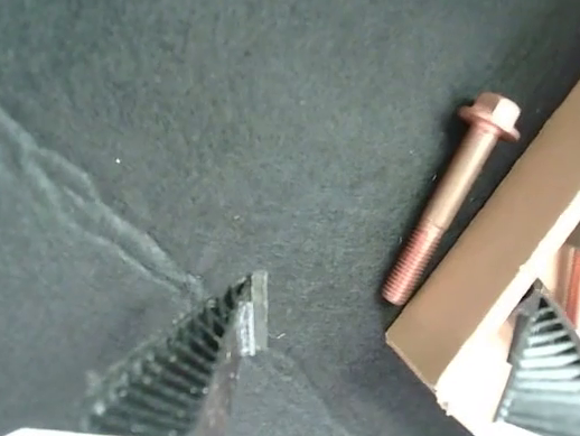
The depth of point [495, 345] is 183 mm.
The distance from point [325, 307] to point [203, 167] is 62 mm.
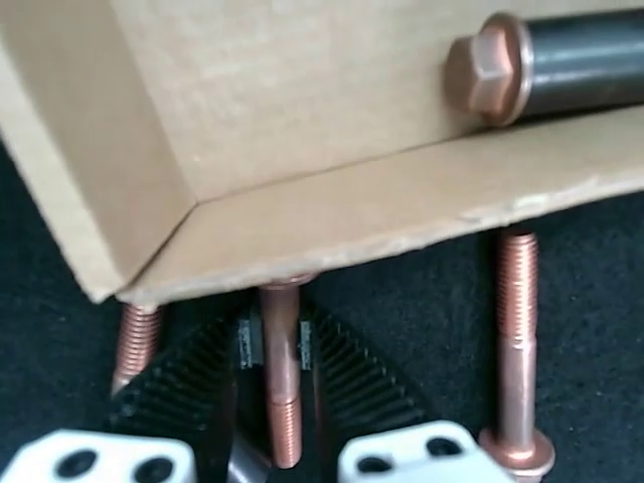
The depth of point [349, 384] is 96 mm.
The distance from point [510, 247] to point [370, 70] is 67 mm.
